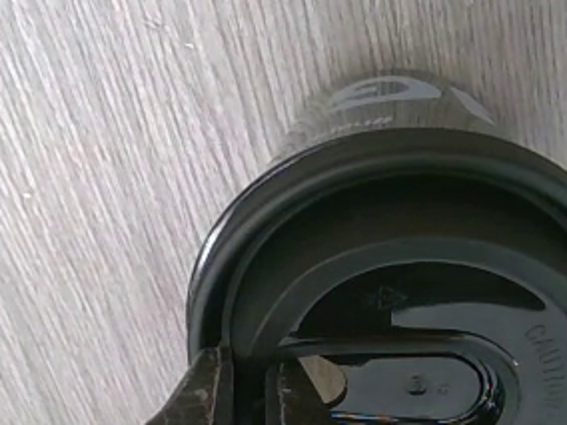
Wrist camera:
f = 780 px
> Between the surface at column 330, row 8 and the surface at column 404, row 386, which is at greater depth?
the surface at column 330, row 8
> Between the surface at column 414, row 128 and the surface at column 442, row 70, which is at greater depth?
the surface at column 442, row 70
> If I'm looking through this camera, how far away is the surface at column 38, row 166?
roughly 252 mm
